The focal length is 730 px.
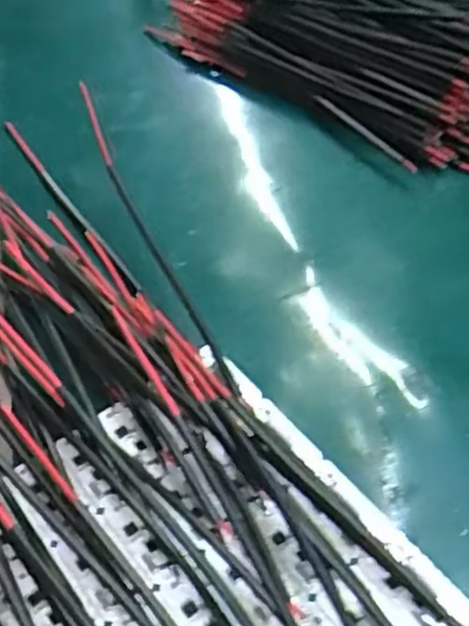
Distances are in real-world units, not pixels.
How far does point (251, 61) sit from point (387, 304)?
0.188 meters

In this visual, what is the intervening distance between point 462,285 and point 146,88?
0.218 meters

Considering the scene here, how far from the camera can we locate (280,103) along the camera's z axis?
0.423m

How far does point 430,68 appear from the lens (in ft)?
1.306

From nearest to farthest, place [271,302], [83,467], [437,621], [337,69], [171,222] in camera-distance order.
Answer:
[437,621] < [83,467] < [271,302] < [171,222] < [337,69]

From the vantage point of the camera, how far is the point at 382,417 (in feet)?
0.972

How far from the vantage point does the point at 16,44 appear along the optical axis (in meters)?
0.459

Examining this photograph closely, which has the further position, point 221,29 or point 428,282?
point 221,29

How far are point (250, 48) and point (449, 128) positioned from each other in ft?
0.424

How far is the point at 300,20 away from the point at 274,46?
0.066 feet

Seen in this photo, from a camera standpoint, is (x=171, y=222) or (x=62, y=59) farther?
(x=62, y=59)

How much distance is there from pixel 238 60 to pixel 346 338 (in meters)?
0.206

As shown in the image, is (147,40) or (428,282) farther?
(147,40)

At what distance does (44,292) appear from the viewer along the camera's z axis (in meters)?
0.301

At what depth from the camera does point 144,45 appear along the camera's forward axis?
1.494 ft

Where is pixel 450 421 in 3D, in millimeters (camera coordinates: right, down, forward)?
(85, 43, 296)

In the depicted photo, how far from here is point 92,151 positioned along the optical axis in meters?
0.396

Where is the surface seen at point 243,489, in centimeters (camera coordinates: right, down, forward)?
(0.3, 6.6, 27.6)

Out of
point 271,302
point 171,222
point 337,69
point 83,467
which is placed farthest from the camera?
point 337,69

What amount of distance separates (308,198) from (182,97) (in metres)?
0.112

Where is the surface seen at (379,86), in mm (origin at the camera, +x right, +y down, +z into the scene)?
(79, -125, 406)

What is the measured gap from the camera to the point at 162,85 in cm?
43.5

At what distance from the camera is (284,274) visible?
0.343 metres
